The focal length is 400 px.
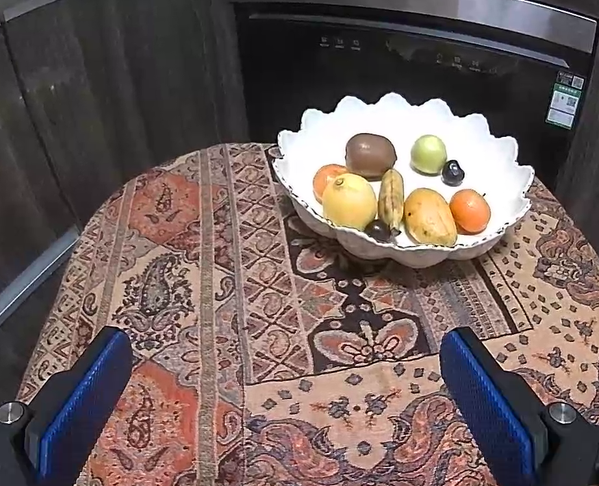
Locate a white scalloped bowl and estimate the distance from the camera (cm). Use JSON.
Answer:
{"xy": [505, 161], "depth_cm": 42.0}

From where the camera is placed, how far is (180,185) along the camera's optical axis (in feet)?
1.642

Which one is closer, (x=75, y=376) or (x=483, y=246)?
(x=75, y=376)

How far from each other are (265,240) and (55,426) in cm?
36.0

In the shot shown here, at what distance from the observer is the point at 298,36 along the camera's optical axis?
0.601m

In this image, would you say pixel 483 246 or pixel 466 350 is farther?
pixel 483 246

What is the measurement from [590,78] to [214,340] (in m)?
0.590

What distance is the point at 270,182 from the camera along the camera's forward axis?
1.623ft

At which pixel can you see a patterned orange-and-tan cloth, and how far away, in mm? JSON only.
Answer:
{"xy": [226, 363], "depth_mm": 320}

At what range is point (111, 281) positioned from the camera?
0.383m

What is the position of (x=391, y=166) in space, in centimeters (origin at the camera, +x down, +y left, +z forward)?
(-9.0, -11.0, 46.0)

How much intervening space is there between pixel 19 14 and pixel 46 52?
0.067m

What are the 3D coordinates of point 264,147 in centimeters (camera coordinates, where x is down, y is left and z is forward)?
(-13.5, 4.9, 55.5)

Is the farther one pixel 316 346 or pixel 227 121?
pixel 227 121

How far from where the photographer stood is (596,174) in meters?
0.508

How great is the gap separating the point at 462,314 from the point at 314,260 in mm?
155

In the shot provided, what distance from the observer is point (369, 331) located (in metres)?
0.332

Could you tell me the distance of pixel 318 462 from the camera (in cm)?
25.4

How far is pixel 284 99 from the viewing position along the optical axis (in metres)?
0.704
